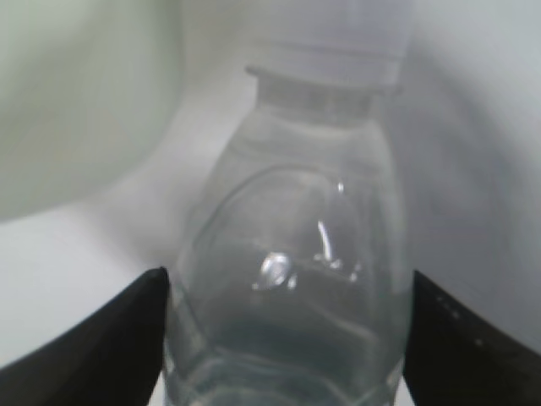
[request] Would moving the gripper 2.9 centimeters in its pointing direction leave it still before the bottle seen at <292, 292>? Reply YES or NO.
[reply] NO
